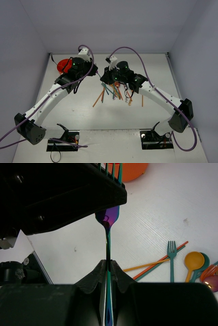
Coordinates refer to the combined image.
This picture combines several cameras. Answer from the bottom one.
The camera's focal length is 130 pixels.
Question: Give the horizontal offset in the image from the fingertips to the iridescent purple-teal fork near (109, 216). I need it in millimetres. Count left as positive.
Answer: -1

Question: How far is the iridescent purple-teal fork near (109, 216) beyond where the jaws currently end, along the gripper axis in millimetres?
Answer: 22

